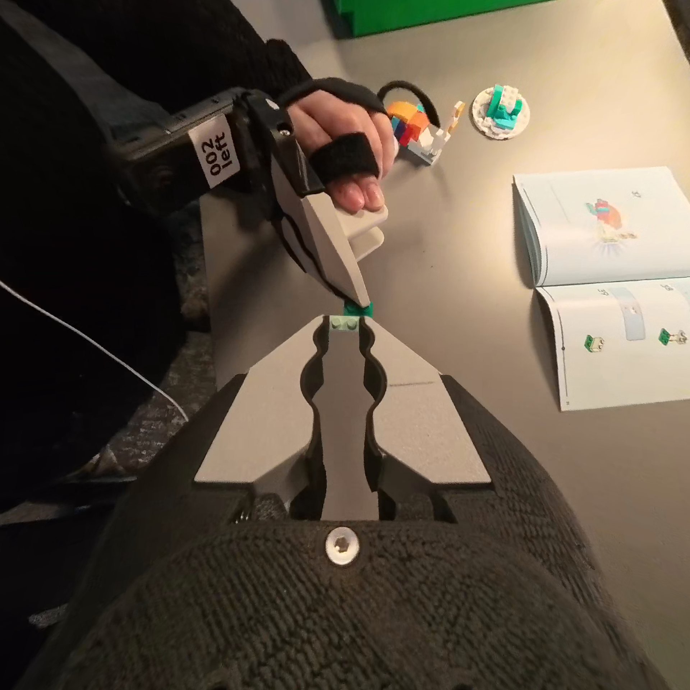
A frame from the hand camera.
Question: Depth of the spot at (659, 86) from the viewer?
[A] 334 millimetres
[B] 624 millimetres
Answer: [A] 334 millimetres

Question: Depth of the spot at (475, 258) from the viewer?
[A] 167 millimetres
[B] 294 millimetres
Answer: [B] 294 millimetres

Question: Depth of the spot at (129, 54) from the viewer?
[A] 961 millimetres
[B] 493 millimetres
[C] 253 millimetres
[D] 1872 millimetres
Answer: [C] 253 millimetres

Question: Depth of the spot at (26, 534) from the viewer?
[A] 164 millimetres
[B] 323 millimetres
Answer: [B] 323 millimetres

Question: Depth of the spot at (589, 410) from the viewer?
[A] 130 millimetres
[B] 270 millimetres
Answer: [B] 270 millimetres

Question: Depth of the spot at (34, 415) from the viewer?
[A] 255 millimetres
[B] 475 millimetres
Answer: [A] 255 millimetres

